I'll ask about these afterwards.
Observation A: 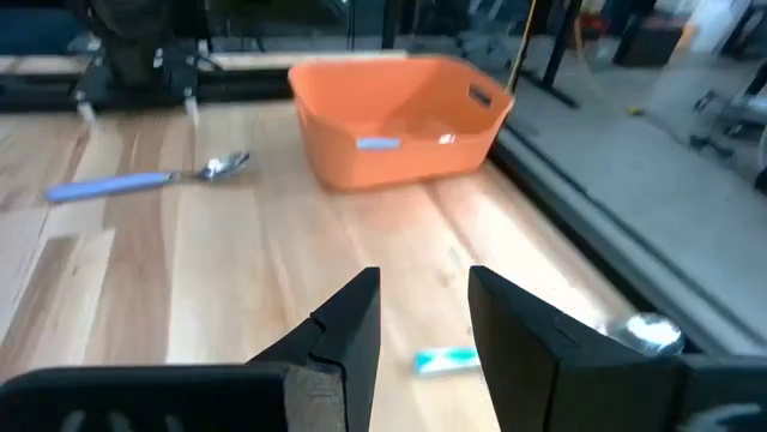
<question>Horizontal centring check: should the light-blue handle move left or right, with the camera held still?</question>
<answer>Right.</answer>
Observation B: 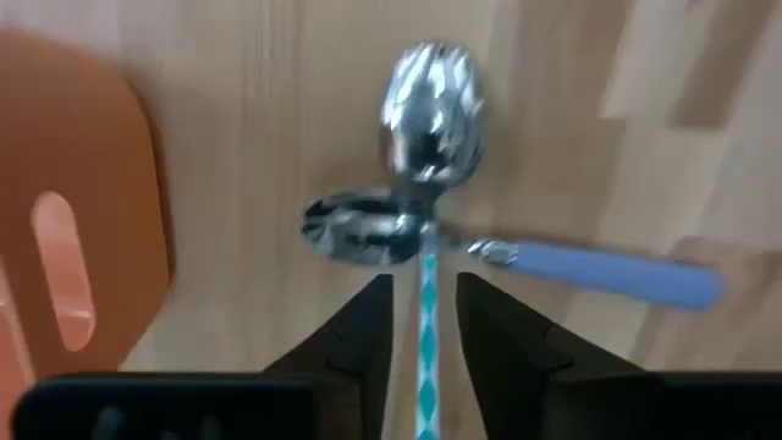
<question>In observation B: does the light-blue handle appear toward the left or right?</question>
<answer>Right.</answer>
